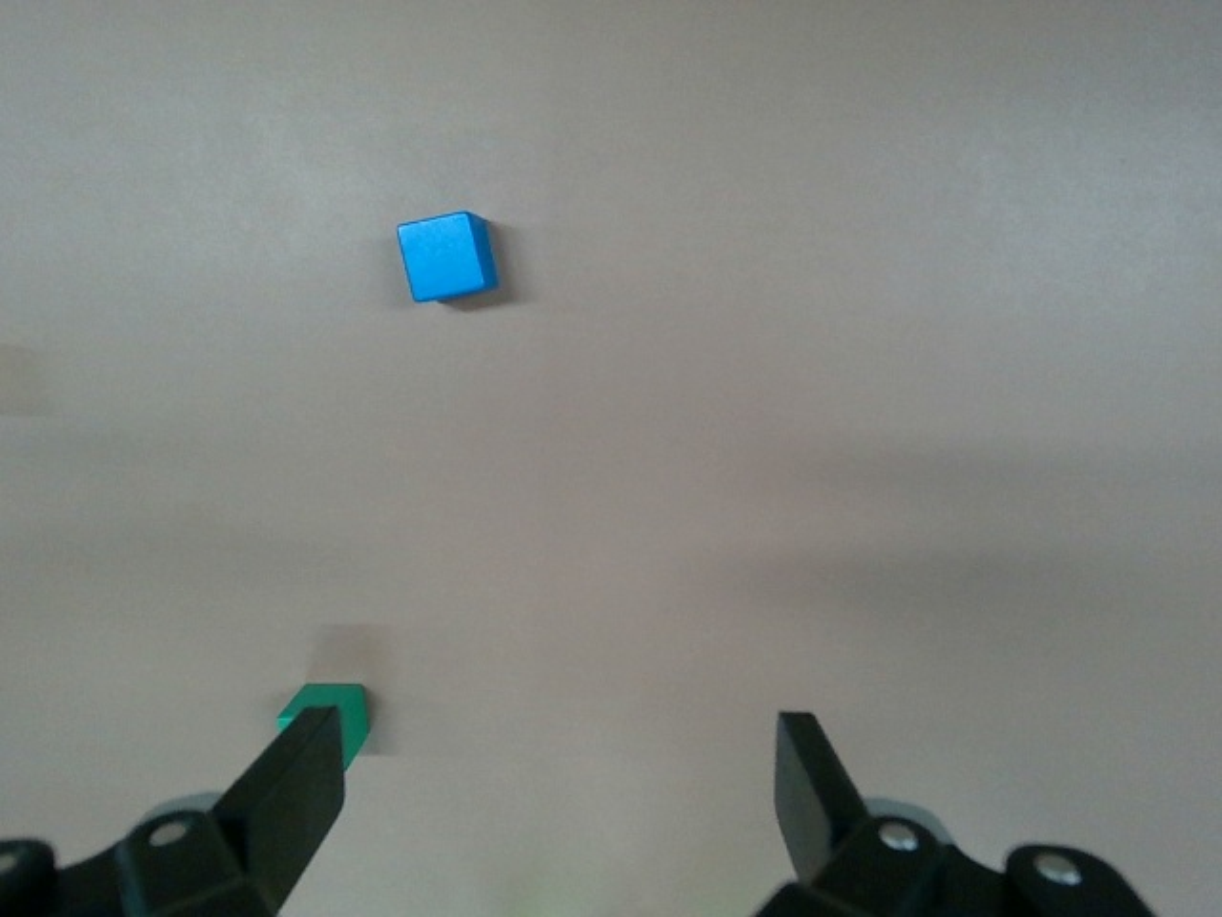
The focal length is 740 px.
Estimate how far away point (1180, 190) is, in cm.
49.5
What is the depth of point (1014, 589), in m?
0.565
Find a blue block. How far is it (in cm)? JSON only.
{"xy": [447, 249], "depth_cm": 46.9}
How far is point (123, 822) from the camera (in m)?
0.639
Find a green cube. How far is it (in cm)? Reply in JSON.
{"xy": [340, 692], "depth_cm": 59.3}
